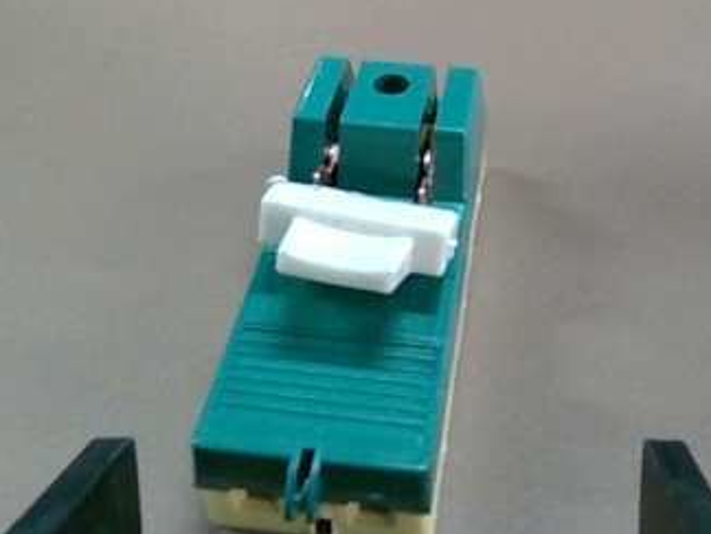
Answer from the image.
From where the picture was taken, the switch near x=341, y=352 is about 17 cm away.
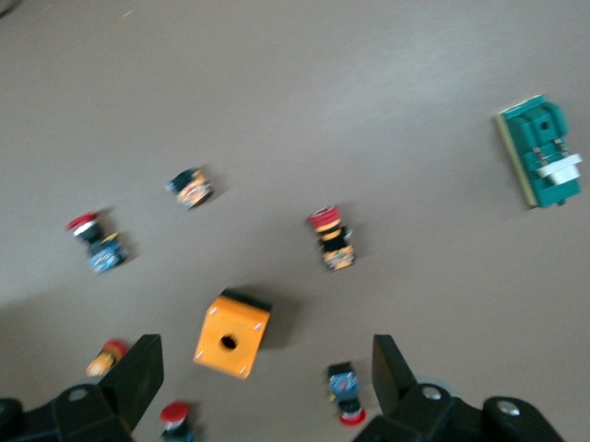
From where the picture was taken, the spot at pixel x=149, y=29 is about 44 cm away.
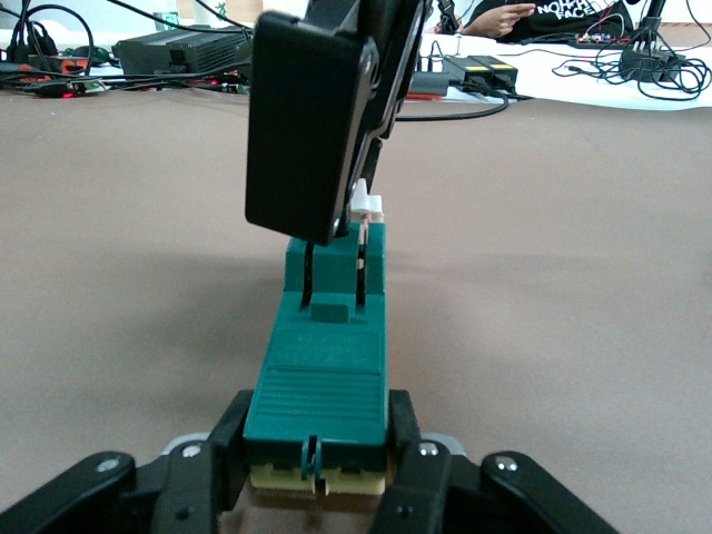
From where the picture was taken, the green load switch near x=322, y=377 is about 14 cm away.
